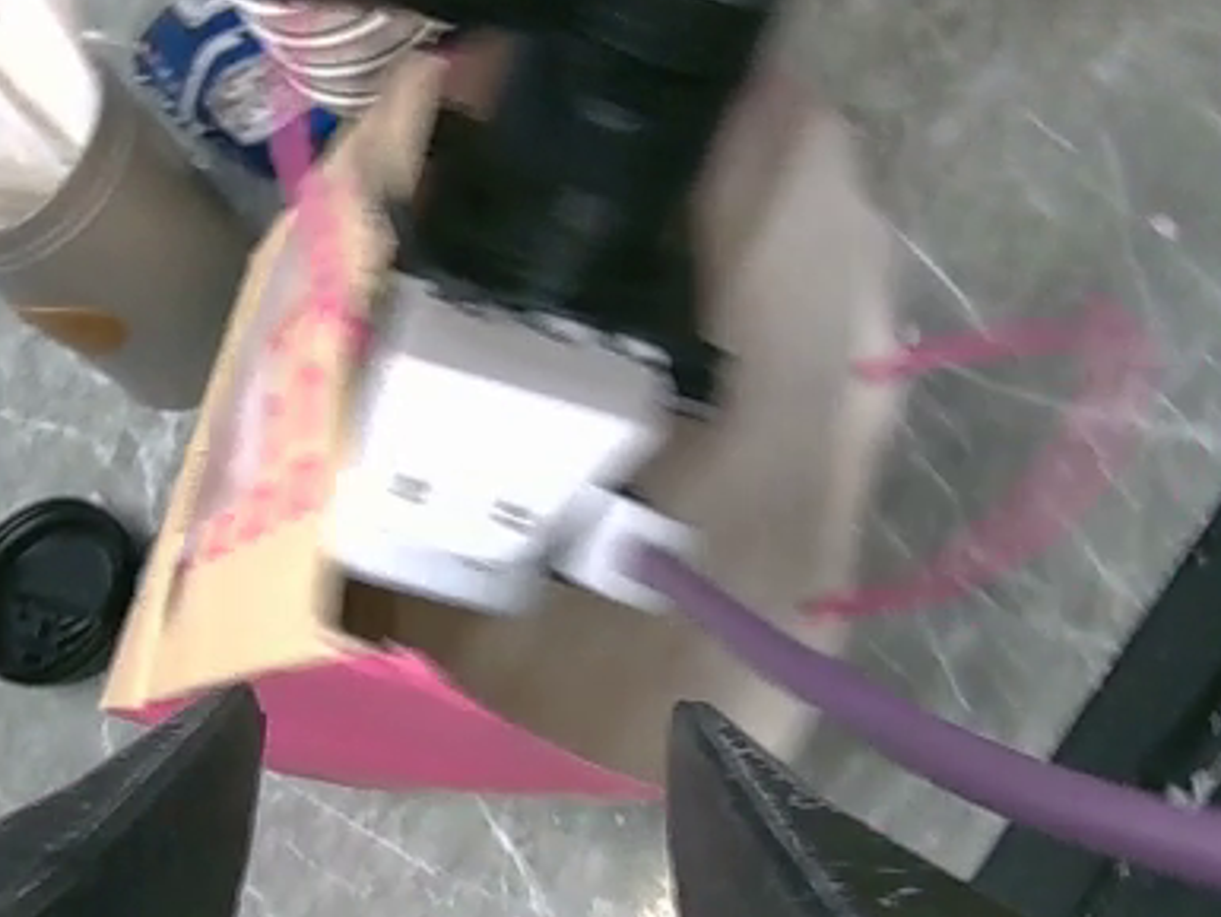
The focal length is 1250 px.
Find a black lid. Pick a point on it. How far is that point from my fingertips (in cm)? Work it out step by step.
Where the fingertips would meet: pixel (460, 727), depth ~ 14.9 cm
Black lid: pixel (39, 604), depth ~ 59.4 cm
Forward = object depth - fingertip depth = 59.4 - 14.9 = 44.5 cm
Right of the fingertips ~ -21.9 cm
Down from the fingertips ~ -0.6 cm
Total distance = sqrt(forward**2 + right**2 + down**2) = sqrt(44.5**2 + (-21.9)**2 + (-0.6)**2) = 49.6 cm
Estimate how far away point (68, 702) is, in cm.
59.6
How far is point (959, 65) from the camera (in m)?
0.551
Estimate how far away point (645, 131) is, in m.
0.259
